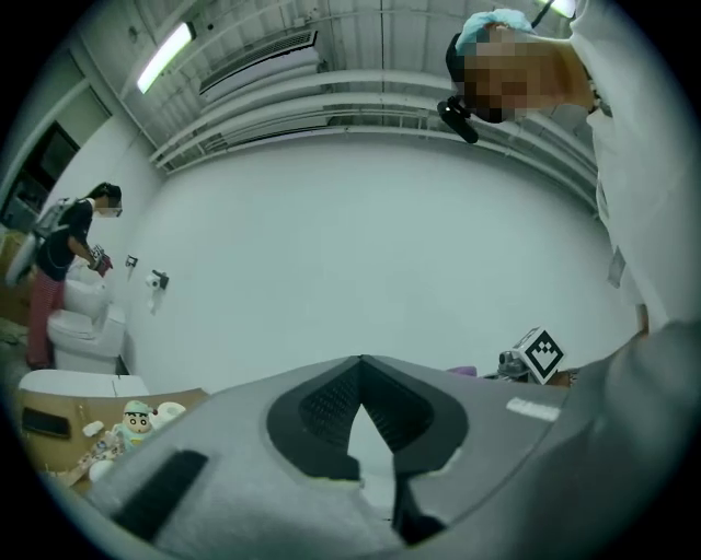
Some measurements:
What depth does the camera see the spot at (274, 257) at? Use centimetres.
Around 79.7 centimetres.

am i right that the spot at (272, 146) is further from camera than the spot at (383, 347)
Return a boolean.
true

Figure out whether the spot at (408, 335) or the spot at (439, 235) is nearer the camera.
The spot at (408, 335), it seems.

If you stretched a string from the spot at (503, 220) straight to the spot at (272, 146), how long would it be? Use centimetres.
About 203.7 centimetres.

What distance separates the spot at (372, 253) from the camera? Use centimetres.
Around 74.8 centimetres.

